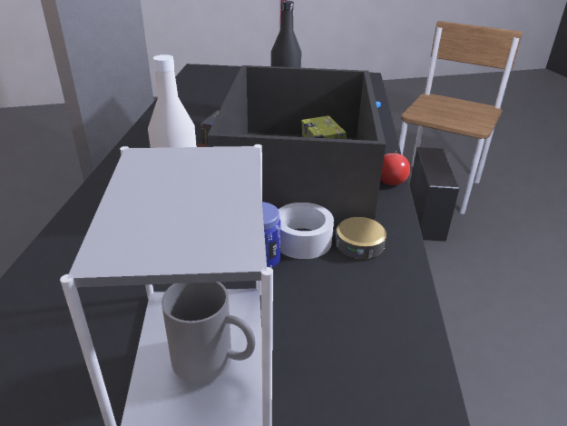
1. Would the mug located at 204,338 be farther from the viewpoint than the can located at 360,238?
no
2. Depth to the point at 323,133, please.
~39.9 in
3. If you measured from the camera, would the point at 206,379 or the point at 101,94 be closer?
the point at 206,379
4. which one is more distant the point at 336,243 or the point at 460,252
the point at 460,252
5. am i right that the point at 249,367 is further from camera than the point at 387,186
no
